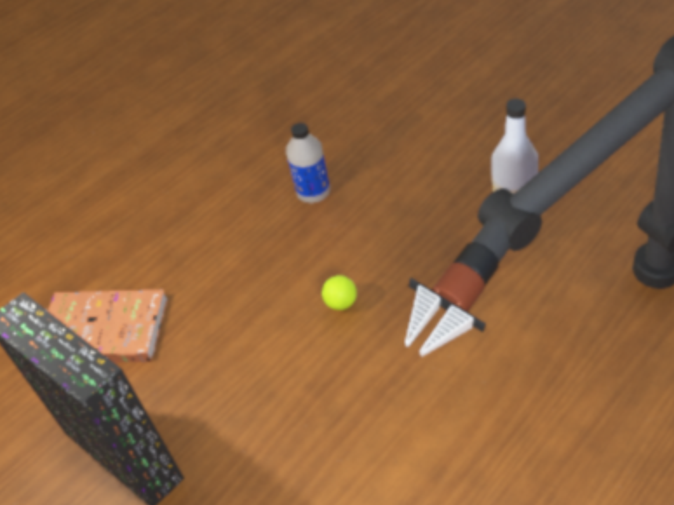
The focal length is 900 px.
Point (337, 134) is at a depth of 1.8 metres.
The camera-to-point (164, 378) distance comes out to 1.5 metres.
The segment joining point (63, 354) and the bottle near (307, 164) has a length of 0.6 metres.
